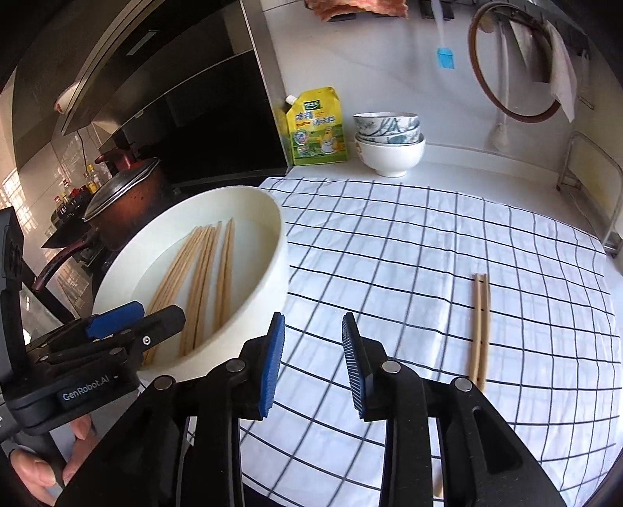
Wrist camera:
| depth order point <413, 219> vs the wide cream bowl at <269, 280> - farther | point <413, 219> |
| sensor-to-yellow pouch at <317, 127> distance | 45.7 centimeters |
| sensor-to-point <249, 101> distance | 39.4 centimeters |
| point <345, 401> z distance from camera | 18.1 centimeters |
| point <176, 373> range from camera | 15.0 centimeters |
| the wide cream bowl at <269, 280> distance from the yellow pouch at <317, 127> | 41.4 centimeters |
